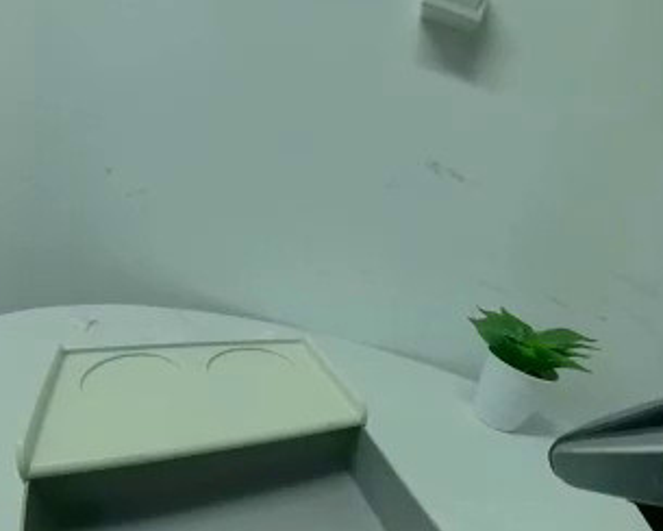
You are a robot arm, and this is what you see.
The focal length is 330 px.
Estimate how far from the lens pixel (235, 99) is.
21.3 in
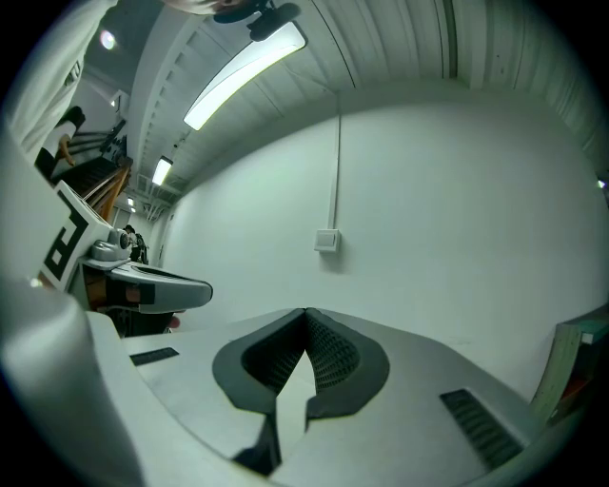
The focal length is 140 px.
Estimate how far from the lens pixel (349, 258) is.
20.3 in
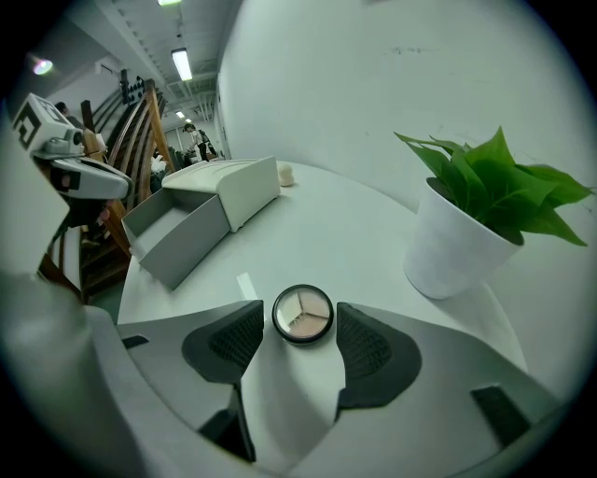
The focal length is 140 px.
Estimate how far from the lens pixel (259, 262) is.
6.5 in
